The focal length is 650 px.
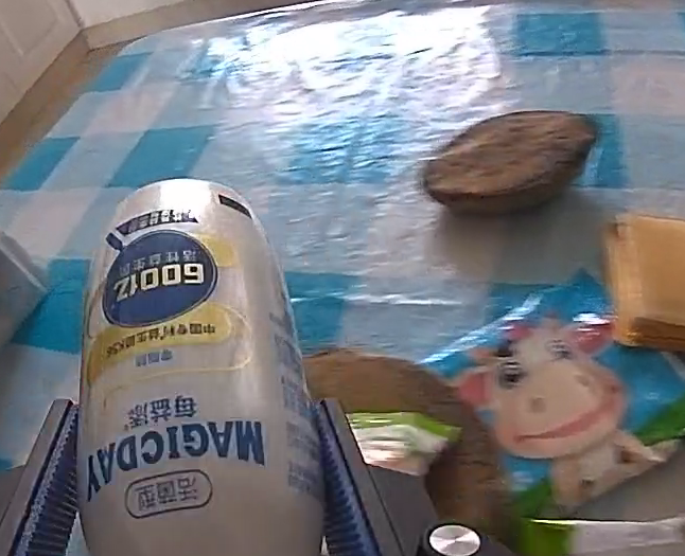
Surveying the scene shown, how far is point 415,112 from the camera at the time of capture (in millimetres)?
342

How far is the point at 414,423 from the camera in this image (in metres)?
0.179

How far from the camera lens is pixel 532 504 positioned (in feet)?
0.581

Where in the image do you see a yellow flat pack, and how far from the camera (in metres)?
[684,285], 0.209 metres

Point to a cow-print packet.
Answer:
(551, 391)

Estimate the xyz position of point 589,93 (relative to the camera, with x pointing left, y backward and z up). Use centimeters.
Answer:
(-13.4, -32.1, 9.4)

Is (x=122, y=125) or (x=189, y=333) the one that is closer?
(x=189, y=333)

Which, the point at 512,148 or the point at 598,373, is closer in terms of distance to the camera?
the point at 598,373

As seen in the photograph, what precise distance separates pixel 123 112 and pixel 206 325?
0.358 metres

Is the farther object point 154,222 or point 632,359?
point 632,359

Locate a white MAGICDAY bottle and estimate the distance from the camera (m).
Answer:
(191,359), 0.108 m

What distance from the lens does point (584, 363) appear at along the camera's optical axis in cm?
20.5

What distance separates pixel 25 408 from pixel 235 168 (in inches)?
6.54

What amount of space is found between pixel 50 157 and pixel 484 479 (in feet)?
1.199

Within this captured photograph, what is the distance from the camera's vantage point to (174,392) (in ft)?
0.338

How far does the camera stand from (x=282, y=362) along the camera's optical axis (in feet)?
0.385

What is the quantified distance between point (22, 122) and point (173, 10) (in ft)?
1.964

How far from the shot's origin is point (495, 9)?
40.1 cm

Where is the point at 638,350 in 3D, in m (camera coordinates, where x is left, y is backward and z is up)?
(-0.101, -0.205, -0.024)

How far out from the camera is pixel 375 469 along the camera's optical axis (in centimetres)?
10.3
